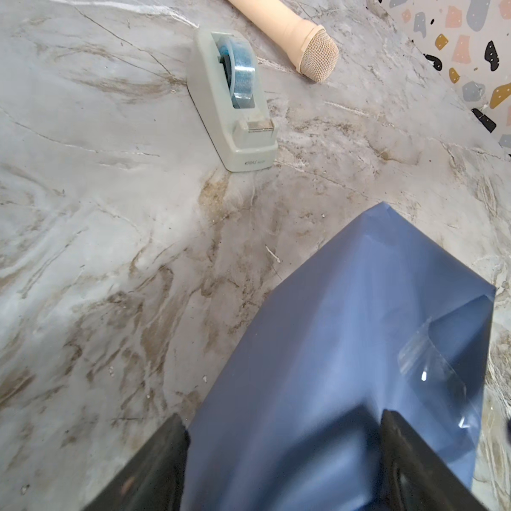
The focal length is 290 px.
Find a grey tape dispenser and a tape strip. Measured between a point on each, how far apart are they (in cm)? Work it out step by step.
Grey tape dispenser: pixel (226, 89), depth ≈ 25.4 cm
Tape strip: pixel (234, 48), depth ≈ 23.8 cm
Offset in the image plane ≈ 2.5 cm
Depth offset = 25.4 − 23.8 = 1.6 cm
Total distance = √(offset in the image plane² + depth offset²) = √(2.5² + 1.6²) = 3.0 cm
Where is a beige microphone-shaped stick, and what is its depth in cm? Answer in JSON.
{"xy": [311, 48], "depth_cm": 32.8}
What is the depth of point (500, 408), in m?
0.289
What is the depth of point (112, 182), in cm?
22.7
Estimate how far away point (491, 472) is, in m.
0.259
